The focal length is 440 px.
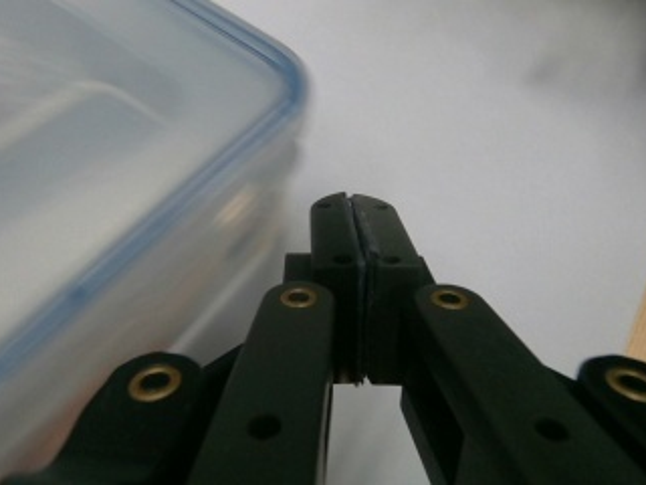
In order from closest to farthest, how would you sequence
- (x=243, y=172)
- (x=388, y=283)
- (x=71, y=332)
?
(x=388, y=283), (x=71, y=332), (x=243, y=172)

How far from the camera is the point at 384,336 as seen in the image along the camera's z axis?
86 mm

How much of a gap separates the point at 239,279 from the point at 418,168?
0.093 meters

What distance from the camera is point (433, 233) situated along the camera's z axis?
177 mm

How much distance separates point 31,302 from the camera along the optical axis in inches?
5.87

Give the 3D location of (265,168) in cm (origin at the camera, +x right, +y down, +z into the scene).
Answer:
(-2.4, -3.1, 18.6)

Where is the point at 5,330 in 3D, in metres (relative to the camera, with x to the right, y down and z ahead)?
(-0.106, 0.029, 0.144)

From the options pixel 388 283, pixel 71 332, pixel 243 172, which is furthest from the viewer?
pixel 243 172

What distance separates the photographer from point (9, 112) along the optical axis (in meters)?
0.188

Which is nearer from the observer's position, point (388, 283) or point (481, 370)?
point (481, 370)

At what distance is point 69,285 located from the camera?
0.153 m

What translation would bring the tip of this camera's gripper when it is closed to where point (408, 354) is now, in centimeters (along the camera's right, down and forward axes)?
(0.7, 1.9, -2.9)

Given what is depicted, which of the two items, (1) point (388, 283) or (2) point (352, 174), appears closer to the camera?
(1) point (388, 283)

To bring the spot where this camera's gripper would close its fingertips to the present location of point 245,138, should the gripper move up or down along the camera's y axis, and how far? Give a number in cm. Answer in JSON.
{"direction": "up", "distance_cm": 4.8}

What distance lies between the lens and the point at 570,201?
0.193 meters

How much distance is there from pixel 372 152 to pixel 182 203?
8.4cm

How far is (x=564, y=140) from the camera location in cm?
21.1

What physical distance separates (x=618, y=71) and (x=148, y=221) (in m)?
0.257

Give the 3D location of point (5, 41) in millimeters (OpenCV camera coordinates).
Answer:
(-152, -96, 207)

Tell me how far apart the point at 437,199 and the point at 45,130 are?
6.68 inches

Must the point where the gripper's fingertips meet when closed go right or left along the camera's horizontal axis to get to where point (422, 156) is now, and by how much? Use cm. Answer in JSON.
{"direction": "right", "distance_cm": 3.6}

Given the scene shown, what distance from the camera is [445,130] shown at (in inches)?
8.15

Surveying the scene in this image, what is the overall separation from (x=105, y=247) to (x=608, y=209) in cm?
20.9

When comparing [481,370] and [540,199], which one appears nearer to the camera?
[481,370]

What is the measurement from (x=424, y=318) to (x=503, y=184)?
14.1cm

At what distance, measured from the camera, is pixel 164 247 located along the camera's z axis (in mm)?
163

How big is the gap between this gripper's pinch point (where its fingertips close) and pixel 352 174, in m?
0.083
